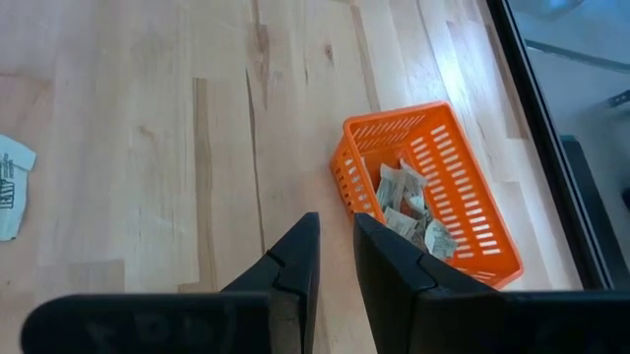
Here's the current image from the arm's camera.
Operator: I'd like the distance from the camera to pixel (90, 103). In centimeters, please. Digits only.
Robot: 21.8
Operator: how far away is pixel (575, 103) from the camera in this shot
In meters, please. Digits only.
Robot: 2.089
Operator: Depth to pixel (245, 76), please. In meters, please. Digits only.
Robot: 0.271
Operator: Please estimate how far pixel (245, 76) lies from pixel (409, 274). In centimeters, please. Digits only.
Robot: 24.2
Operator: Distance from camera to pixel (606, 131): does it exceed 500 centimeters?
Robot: No
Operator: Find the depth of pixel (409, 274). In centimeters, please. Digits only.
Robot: 6.7
